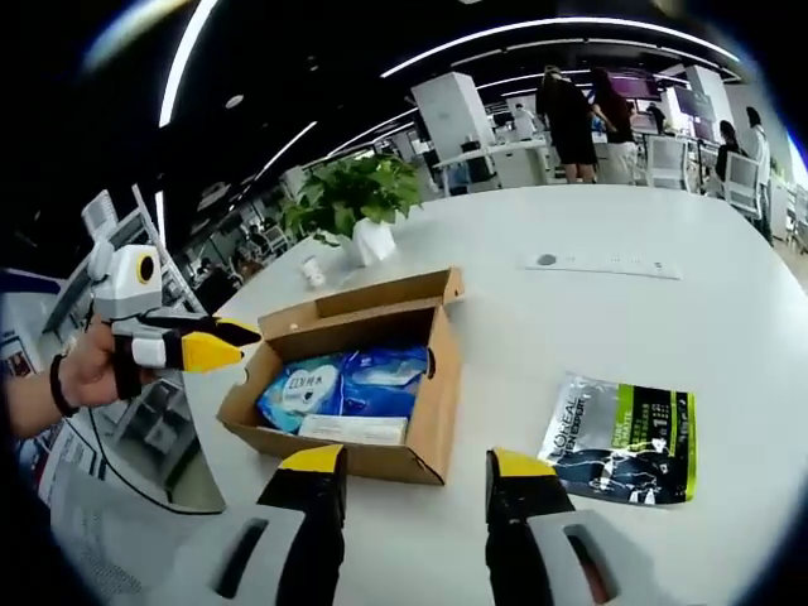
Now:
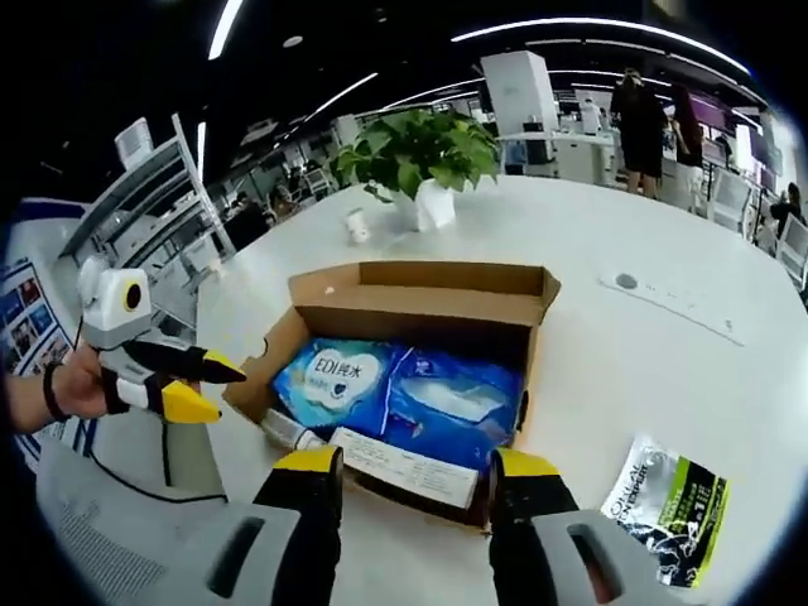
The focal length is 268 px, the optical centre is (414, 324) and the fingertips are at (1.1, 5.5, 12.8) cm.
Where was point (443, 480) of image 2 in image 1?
[382, 430]
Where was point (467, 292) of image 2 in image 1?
[398, 303]
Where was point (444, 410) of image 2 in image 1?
[381, 383]
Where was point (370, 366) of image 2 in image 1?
[329, 373]
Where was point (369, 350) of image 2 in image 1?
[327, 361]
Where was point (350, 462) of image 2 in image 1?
[317, 436]
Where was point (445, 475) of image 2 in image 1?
[382, 426]
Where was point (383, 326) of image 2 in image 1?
[334, 340]
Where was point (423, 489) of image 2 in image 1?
[368, 439]
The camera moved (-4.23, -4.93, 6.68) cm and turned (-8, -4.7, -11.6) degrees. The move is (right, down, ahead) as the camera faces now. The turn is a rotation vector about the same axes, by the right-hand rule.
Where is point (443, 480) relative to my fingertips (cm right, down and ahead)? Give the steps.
Same point in image 1: (382, 430)
Lens distortion: too large to triangulate
Estimated depth ≈ 15.1 cm
Right of the camera ≈ 1.9 cm
Down from the camera ≈ 10.1 cm
From the fingertips = (right, down, depth) - fingertips = (1.9, 10.1, 15.1) - (1.1, 5.5, 12.8) = (0.8, 4.6, 2.3) cm
Between the fingers? no
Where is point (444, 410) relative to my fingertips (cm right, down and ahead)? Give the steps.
Same point in image 1: (381, 383)
Lens distortion: small
With the camera's turn undone = (381, 383) rotated by (8, 4.7, 11.6) degrees = (396, 339)
Disparity in y = 339 - 410 = -71 px
Pixels from centre = 339 - 324 = 15 px
Depth = (focal length · move down - pixels from centre · move ahead) / disparity = (268 · (-4.93) - 15 · 6.68) / (-71) = (-1321.24 - 100.2) / (-71) = -1421.44 / (-71) = 20.0 cm
Right of the camera ≈ 2.3 cm
Down from the camera ≈ 6.7 cm
From the fingertips = (right, down, depth) - fingertips = (2.3, 6.7, 20.0) - (1.1, 5.5, 12.8) = (1.2, 1.2, 7.2) cm
Between the fingers? no
